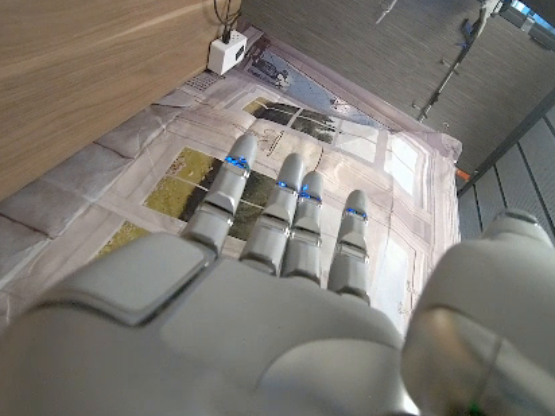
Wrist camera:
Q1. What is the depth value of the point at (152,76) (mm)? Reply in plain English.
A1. Measured from the camera, the point at (152,76) is 699 millimeters away.

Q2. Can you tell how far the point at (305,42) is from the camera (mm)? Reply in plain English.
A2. The camera sees the point at (305,42) at a depth of 2024 millimeters.

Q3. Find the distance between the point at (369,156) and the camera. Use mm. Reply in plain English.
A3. From the lens, the point at (369,156) is about 764 millimeters away.

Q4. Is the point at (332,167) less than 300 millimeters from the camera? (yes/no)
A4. no

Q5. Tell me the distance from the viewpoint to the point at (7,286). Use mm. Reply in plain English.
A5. The point at (7,286) has a depth from the camera of 454 millimeters.

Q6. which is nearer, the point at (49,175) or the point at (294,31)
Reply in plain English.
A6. Of the two, the point at (49,175) and the point at (294,31), the one nearest the camera is the point at (49,175).

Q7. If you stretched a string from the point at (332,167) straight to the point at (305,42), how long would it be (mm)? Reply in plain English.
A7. Measured in 3D, the distance from the point at (332,167) to the point at (305,42) is 1631 millimeters.

